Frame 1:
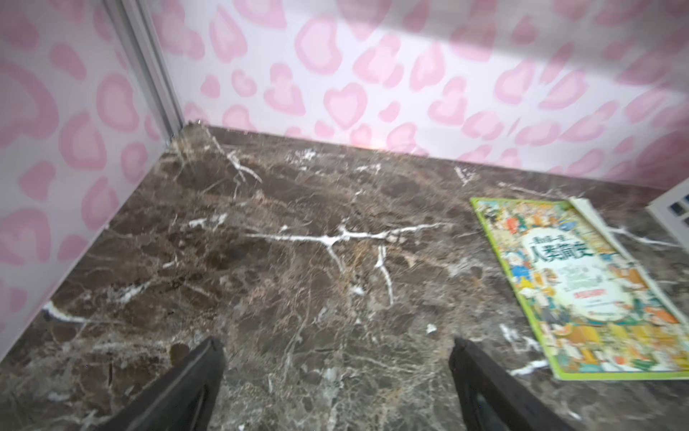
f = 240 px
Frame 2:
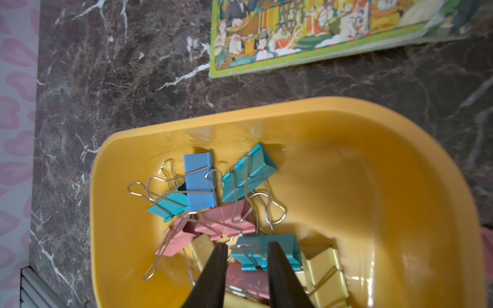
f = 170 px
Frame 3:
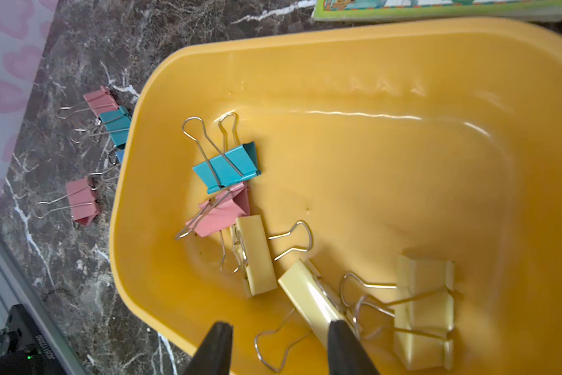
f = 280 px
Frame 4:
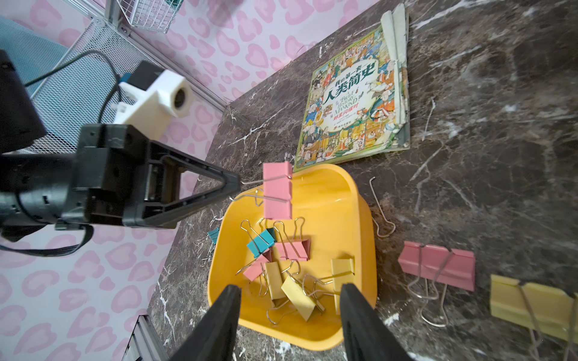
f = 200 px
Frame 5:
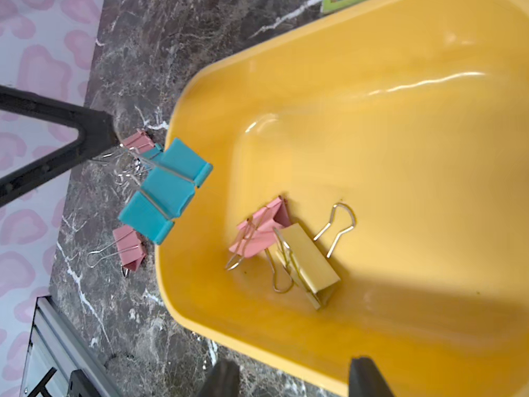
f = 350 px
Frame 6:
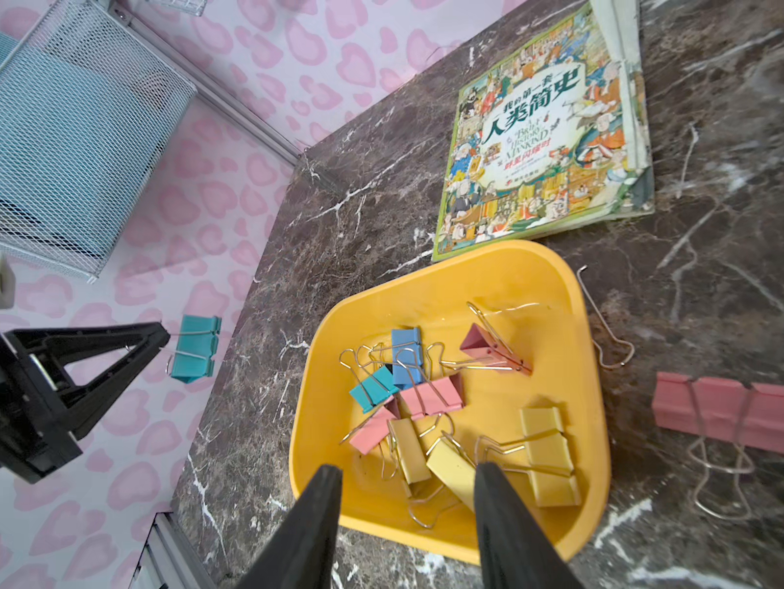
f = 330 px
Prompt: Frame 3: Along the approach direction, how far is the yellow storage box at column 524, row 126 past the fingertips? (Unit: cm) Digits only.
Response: 6.0

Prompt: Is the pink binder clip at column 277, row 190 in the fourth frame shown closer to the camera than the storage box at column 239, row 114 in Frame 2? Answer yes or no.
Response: no

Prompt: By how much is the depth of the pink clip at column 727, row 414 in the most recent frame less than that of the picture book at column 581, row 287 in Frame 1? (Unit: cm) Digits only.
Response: 14.5

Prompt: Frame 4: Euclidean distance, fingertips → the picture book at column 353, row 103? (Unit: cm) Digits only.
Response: 29.7

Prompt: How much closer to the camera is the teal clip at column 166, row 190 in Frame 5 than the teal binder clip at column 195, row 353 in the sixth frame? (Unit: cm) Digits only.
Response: 7.2

